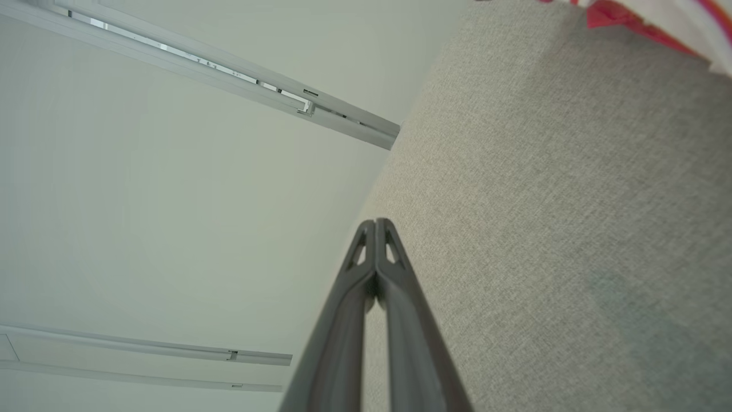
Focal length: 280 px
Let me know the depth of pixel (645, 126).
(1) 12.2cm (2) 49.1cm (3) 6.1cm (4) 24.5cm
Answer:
(1)
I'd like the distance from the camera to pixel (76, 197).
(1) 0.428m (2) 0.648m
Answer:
(2)
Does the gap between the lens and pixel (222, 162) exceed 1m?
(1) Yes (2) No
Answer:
(2)
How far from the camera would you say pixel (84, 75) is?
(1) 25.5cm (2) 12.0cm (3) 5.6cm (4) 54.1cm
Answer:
(4)
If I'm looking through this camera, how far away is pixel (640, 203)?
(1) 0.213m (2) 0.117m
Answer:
(2)
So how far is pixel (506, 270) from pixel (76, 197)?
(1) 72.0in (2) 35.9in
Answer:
(2)
